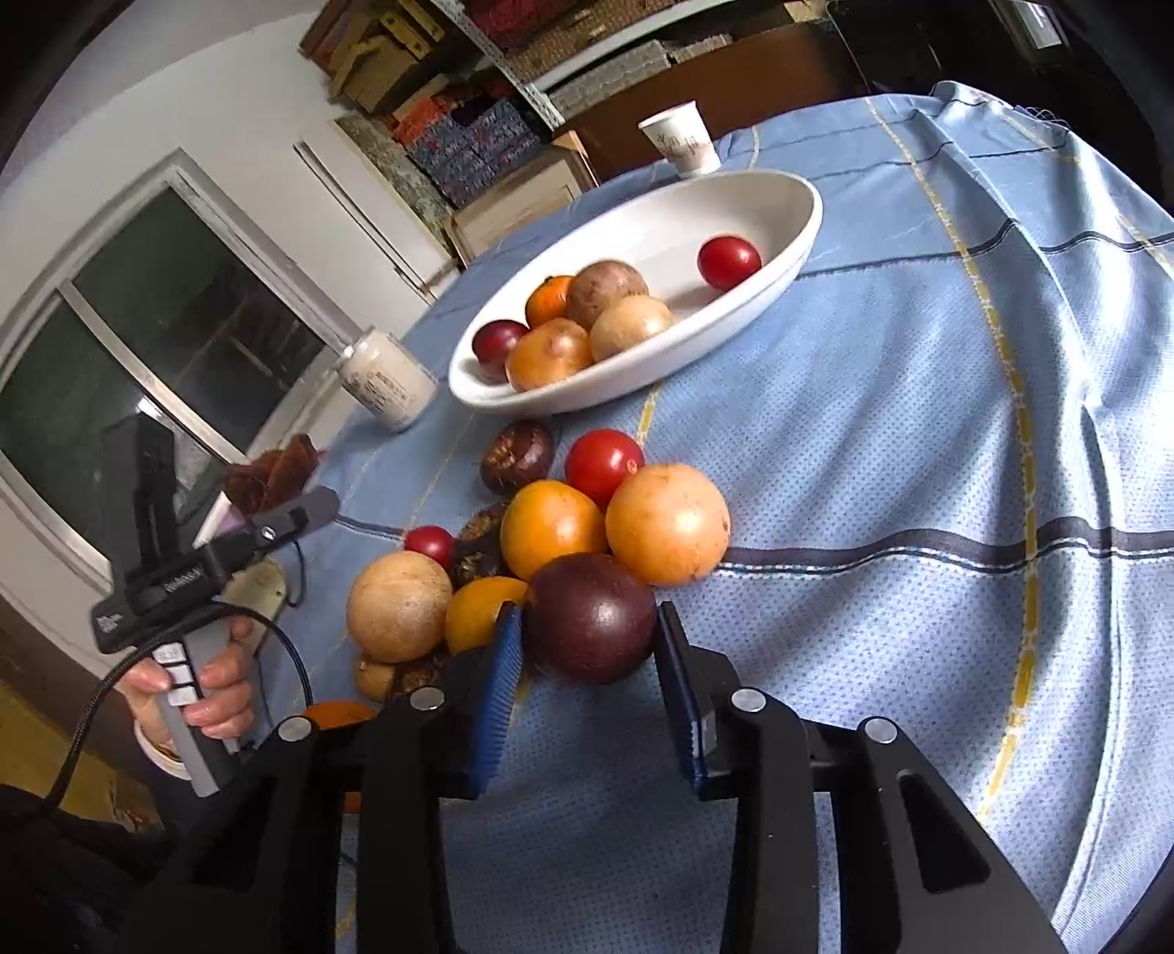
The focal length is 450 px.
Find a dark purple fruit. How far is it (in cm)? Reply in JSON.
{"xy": [591, 618], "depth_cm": 10.6}
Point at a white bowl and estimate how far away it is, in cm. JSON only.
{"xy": [797, 243], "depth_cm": 15.3}
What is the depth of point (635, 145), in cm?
103.2
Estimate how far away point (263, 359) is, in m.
1.161
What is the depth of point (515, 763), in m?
0.130
